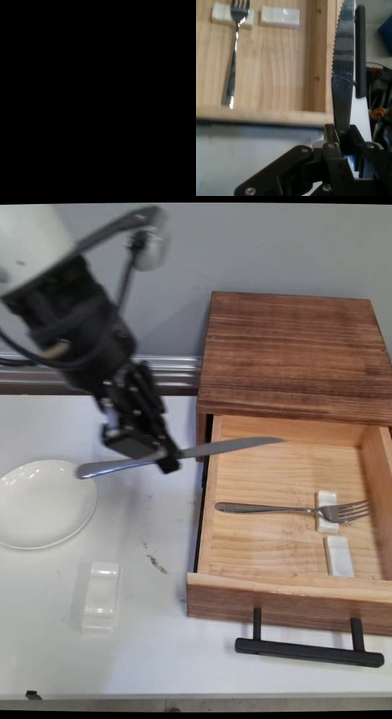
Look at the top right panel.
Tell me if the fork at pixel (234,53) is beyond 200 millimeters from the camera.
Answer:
Yes
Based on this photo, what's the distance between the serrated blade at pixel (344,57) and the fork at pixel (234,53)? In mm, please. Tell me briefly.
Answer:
Best guess: 340 millimeters.
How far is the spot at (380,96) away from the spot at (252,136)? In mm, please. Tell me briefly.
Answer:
Roughly 507 millimeters.
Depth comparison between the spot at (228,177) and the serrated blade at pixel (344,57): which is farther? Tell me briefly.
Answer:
Looks like the spot at (228,177).
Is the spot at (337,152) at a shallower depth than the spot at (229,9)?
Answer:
Yes
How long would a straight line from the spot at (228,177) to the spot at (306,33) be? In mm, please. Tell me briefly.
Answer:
Estimated: 310 millimeters.
